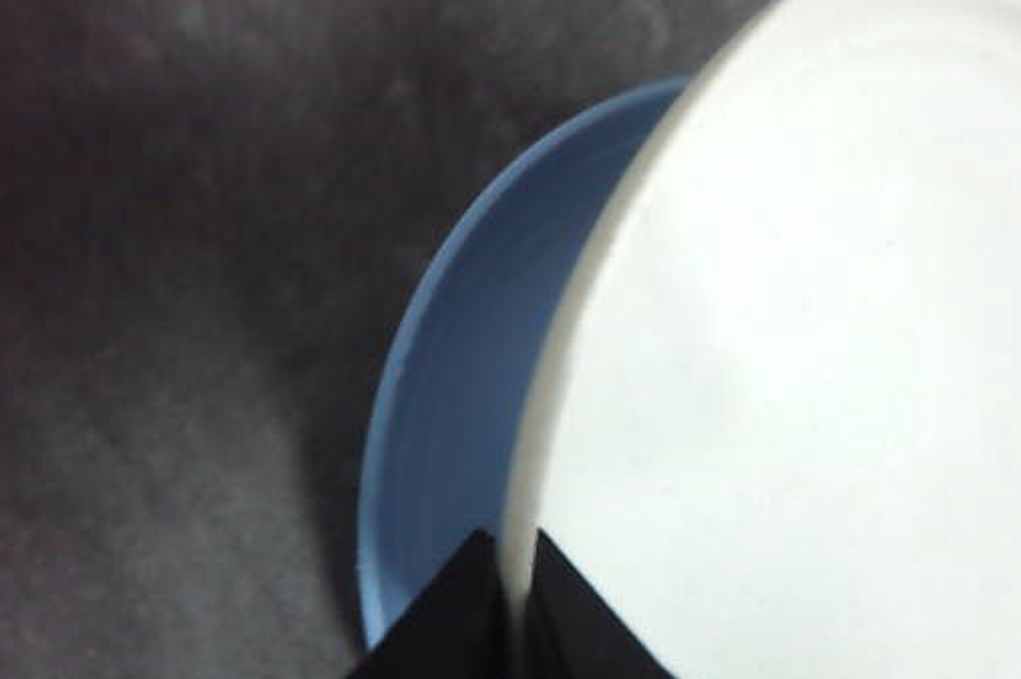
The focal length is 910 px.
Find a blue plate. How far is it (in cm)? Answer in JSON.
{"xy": [477, 322], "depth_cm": 19.3}
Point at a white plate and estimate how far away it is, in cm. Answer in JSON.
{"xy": [829, 436], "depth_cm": 16.0}
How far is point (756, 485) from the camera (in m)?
0.150
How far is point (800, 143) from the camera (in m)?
0.143
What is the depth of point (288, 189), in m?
0.191
